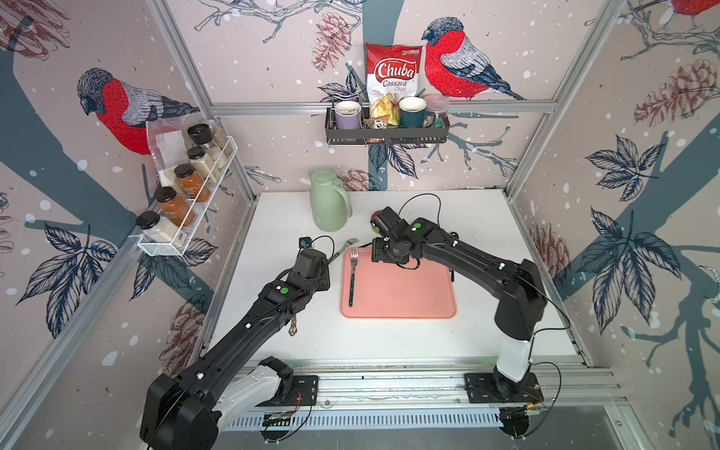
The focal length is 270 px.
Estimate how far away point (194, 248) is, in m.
0.886
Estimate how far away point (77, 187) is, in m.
0.537
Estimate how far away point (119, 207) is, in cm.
62.7
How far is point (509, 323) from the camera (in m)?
0.499
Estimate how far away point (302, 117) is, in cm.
102.0
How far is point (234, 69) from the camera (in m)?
0.863
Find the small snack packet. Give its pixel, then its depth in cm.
(381, 122), 85.9 cm
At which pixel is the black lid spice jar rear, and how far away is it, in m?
(201, 134), 0.798 m
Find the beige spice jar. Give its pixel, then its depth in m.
(202, 162), 0.770 m
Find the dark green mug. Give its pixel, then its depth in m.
(413, 114), 0.841 m
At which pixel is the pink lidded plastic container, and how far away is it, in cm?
(440, 104), 86.1 cm
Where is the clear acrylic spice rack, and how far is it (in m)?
(172, 240), 0.632 m
